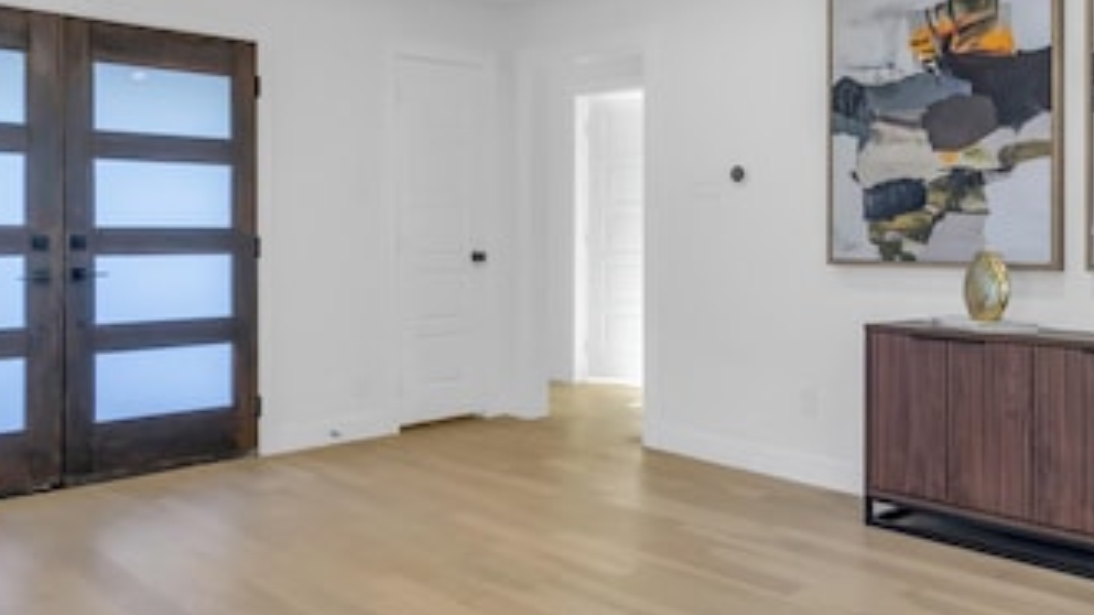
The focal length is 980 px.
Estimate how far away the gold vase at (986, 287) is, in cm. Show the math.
Edge pixels: (986, 250), (986, 323)
True size: about 28.4 cm
Size in pixels = 323 - 250 = 73 px
Depth = focal length * true size / size in pixels = 980 * 28.4 / 73 = 381.3 cm
